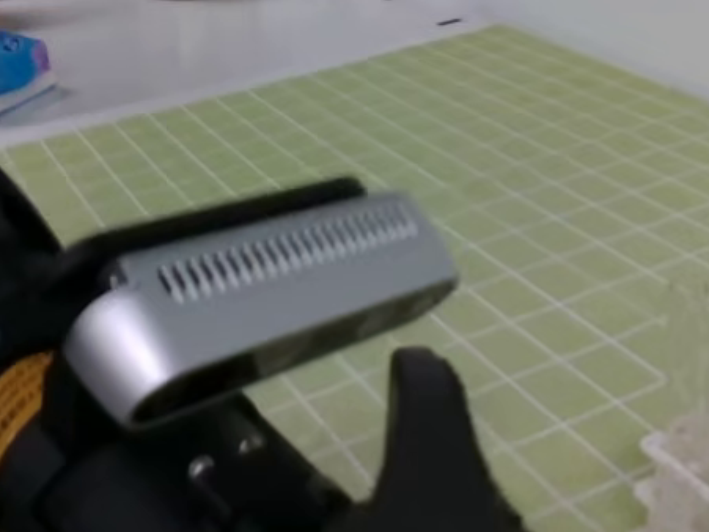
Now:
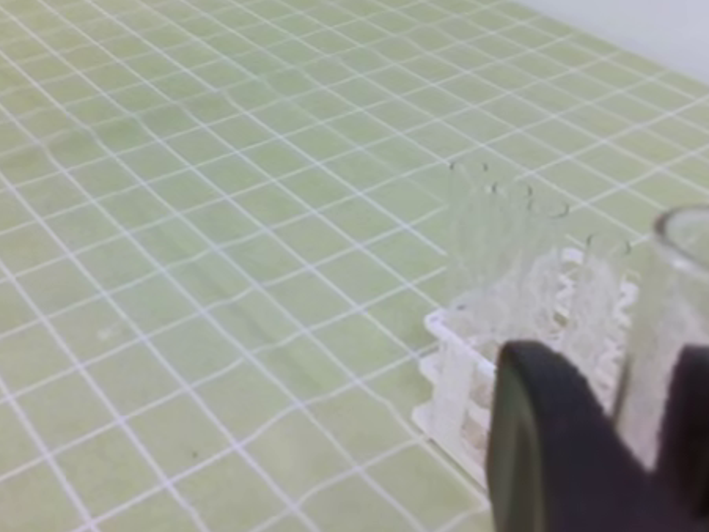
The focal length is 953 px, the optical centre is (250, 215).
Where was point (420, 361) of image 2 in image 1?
[634, 485]
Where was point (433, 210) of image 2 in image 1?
[638, 323]
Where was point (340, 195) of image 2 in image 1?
[537, 306]
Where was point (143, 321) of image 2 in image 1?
[341, 429]
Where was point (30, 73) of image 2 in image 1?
[227, 182]
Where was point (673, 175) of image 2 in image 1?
out of view
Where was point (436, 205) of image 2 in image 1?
[641, 318]
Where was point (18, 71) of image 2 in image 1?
[216, 181]
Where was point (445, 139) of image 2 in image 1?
[648, 248]
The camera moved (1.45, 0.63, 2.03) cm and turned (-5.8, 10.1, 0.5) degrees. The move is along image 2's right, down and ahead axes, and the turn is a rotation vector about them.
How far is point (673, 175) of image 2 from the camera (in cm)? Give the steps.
Match in image 1: out of view, so can't triangulate
Depth by eye ≈ 65.7 cm
